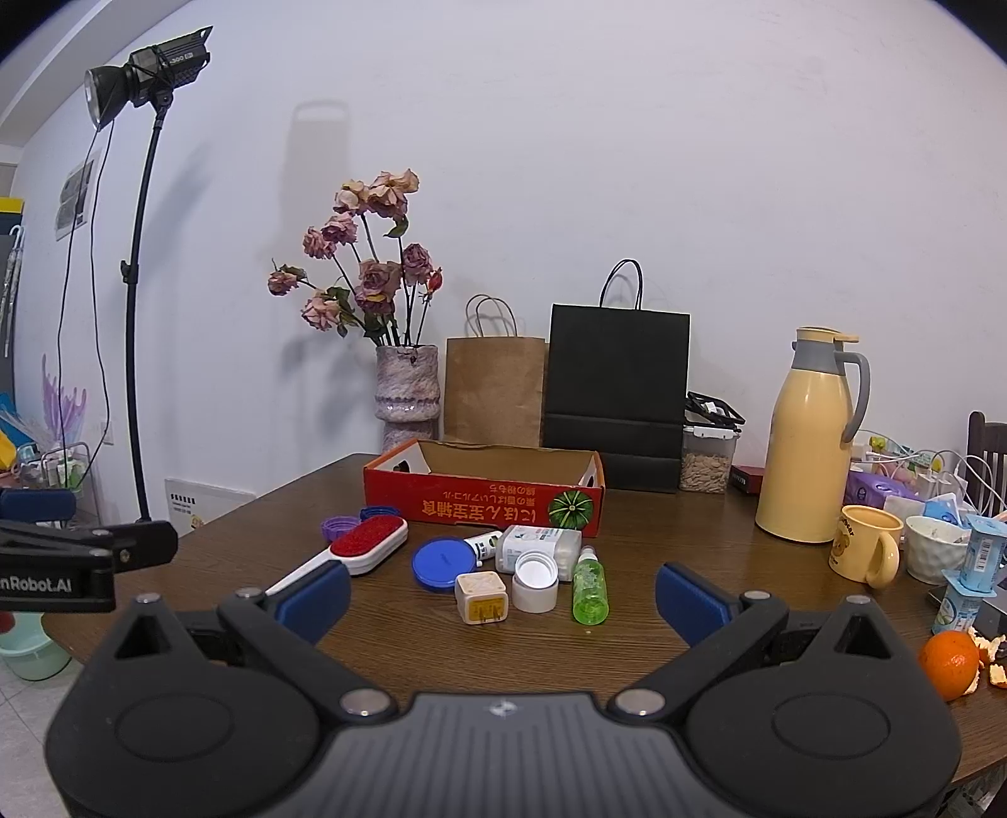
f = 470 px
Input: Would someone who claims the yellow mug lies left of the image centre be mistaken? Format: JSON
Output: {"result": "yes"}
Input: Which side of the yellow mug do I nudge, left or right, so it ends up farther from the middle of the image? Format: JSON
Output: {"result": "left"}
